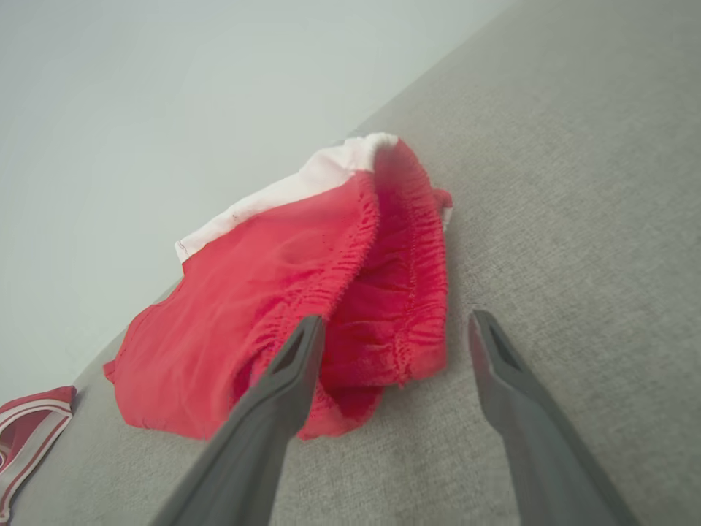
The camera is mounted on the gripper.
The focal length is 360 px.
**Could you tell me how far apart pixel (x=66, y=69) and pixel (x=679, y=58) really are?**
26 in

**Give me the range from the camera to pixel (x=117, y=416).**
12 in

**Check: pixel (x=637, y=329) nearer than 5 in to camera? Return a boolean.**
true

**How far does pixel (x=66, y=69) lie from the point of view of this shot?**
20 in

